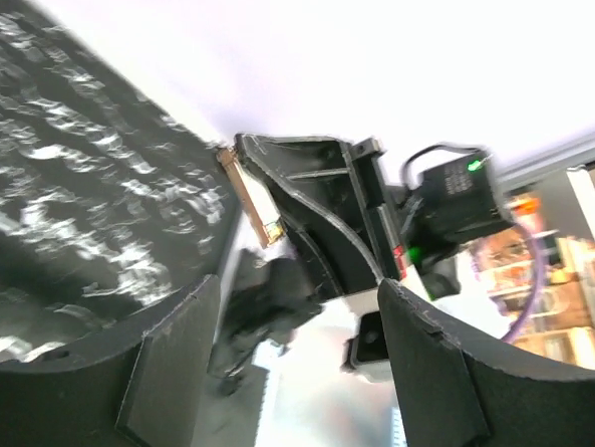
### what depth is pixel (168, 36) at
Measure in cm.
roughly 58.7 cm

### How far is pixel (276, 13) from where the picture was taken (cm)?
roughly 54.1 cm

### Camera-to-pixel (563, 116) range (cm)?
roughly 60.4 cm

### Distance of pixel (71, 52) from camera < 90 cm?
yes

